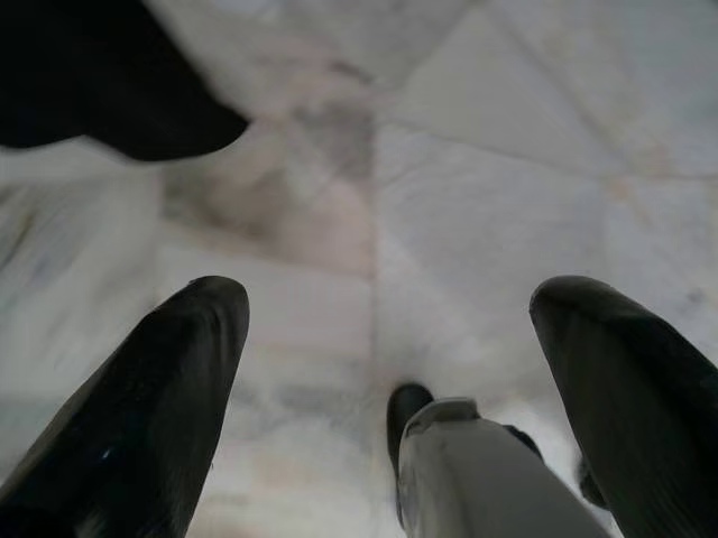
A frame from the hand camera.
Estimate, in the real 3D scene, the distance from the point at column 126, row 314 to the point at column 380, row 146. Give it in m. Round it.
0.45

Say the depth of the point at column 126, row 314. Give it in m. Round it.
0.68

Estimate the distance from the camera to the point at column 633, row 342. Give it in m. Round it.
0.07

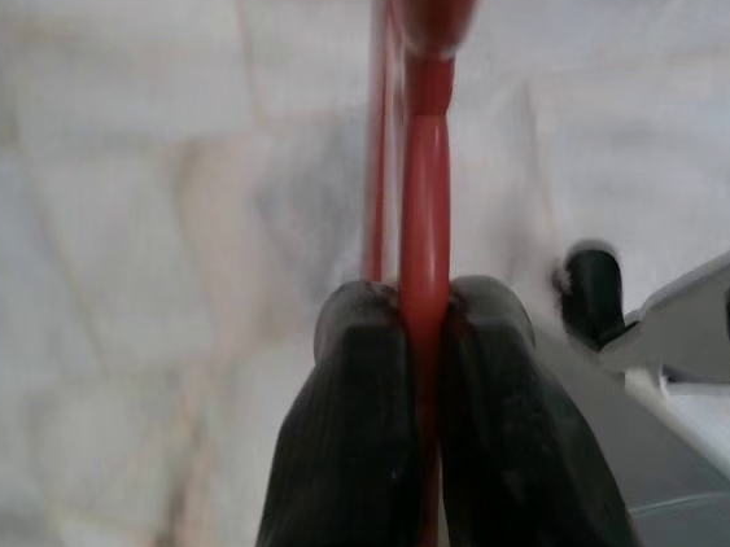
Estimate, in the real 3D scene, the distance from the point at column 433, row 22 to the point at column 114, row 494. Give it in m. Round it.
0.75

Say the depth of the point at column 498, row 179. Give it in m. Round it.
0.61

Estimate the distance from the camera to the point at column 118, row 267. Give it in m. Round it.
0.64

